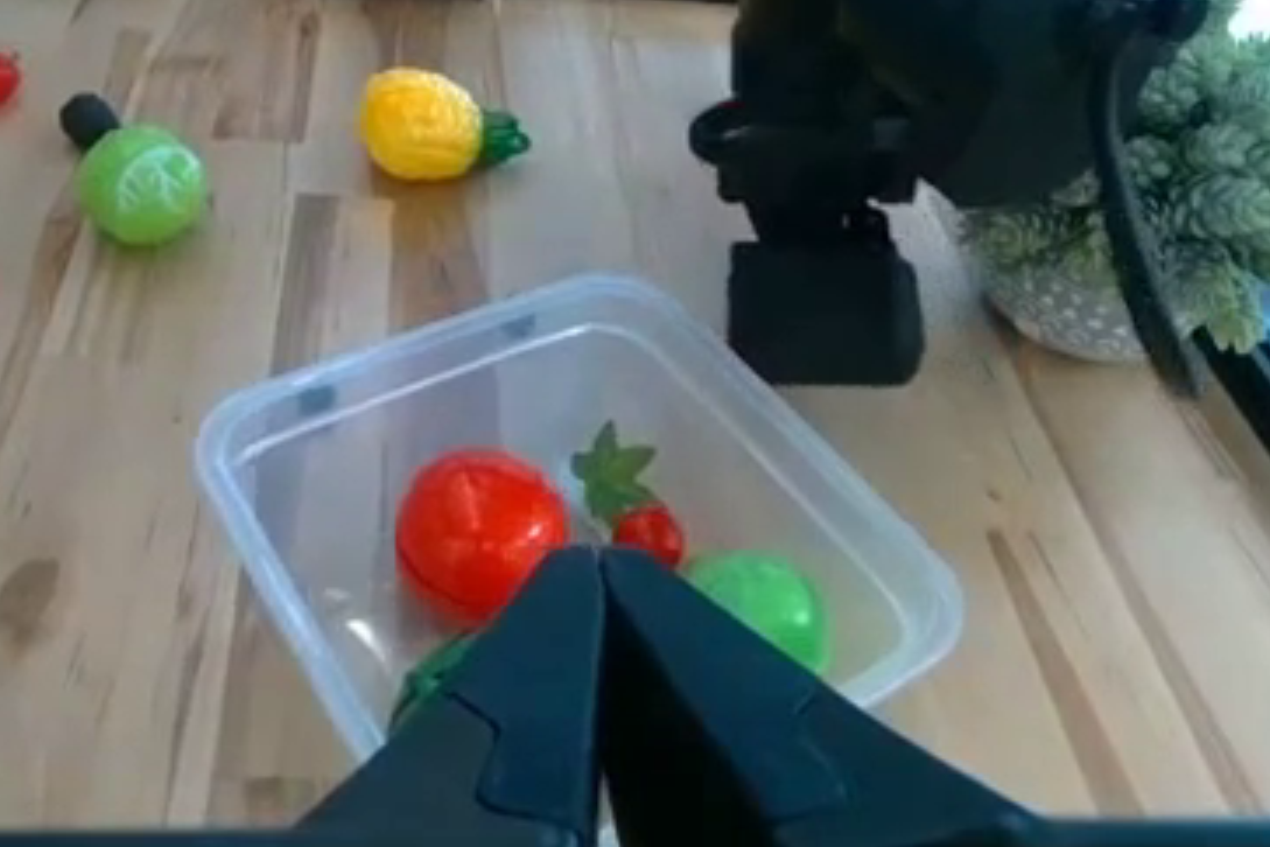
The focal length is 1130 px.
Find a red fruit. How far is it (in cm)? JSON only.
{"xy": [477, 526], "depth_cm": 34.7}
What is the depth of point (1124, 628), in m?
0.402
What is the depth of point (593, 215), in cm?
53.7
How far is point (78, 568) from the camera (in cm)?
36.7
